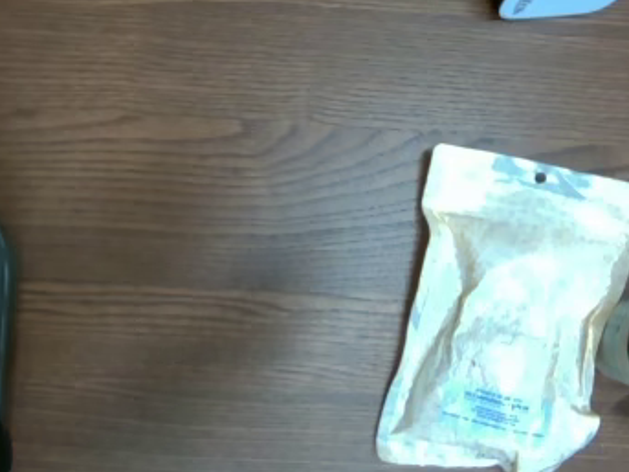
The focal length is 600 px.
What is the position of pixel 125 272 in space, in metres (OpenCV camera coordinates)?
(-0.134, 0.026, 0.422)

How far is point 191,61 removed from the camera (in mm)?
430

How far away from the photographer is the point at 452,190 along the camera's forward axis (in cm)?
42.6

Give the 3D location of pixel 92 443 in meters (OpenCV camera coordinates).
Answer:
(-0.156, 0.146, 0.419)

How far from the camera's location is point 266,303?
42.9 cm

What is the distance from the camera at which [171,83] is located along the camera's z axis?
42.8 centimetres

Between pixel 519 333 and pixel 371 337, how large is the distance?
10.3 cm

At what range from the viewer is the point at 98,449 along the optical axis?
16.49 inches

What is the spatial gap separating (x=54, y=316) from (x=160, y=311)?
0.07 meters

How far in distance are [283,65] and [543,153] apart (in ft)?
0.67

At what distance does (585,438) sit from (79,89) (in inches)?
17.02

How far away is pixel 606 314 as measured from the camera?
421 mm

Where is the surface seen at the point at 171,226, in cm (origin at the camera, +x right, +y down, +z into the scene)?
(-10.2, -0.7, 42.5)

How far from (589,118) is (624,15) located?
0.09m

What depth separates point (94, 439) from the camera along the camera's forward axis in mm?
419

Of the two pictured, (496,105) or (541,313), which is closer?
(541,313)

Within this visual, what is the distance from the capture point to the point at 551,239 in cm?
41.7

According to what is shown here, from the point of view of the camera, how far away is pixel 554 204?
421 mm

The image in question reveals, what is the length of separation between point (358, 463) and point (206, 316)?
15.2 centimetres
